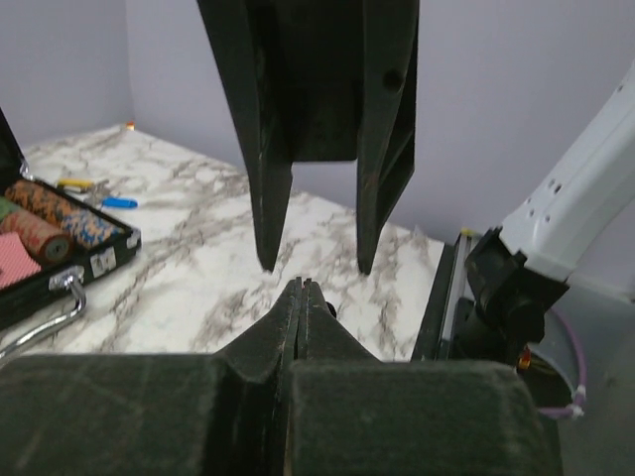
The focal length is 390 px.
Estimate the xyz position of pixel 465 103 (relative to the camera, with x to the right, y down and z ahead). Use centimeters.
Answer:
(22.6, -21.6, 60.0)

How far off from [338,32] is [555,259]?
0.28m

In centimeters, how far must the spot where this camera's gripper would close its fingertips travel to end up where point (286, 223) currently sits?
47.3

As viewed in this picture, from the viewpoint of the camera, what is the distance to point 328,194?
74.8 cm

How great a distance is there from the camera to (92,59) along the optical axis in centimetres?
72.4

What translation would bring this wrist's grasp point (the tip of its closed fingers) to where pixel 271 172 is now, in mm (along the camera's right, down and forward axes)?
(-16, -52, 33)

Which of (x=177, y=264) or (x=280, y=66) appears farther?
(x=177, y=264)

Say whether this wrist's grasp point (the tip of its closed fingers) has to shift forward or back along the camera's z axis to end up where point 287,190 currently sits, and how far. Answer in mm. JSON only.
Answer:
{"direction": "forward", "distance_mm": 60}

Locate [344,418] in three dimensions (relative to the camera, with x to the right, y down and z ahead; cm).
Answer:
(0.2, 1.4, 3.1)

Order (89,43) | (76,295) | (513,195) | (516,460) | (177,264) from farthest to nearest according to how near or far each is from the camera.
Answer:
(89,43)
(513,195)
(177,264)
(76,295)
(516,460)

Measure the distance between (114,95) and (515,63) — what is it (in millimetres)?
751

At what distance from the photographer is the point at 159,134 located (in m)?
0.86

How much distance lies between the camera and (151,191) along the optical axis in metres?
0.62

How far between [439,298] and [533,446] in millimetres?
528

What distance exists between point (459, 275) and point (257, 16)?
1.661 feet

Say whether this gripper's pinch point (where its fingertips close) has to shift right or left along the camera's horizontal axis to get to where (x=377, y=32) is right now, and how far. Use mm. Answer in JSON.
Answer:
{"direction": "right", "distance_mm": 28}

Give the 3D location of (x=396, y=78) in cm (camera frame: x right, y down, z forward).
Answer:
(3.1, -6.6, 15.5)

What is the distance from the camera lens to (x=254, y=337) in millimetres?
91

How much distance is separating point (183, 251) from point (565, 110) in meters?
0.57

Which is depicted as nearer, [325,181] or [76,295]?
[76,295]

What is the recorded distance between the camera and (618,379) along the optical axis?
45.9 cm

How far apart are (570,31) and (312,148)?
50.3cm

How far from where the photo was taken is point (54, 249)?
1.376ft

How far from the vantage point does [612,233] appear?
59.7cm

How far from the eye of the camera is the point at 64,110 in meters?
0.71

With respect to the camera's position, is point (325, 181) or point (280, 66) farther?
point (325, 181)

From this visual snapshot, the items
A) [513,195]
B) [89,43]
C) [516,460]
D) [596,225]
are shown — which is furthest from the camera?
[89,43]
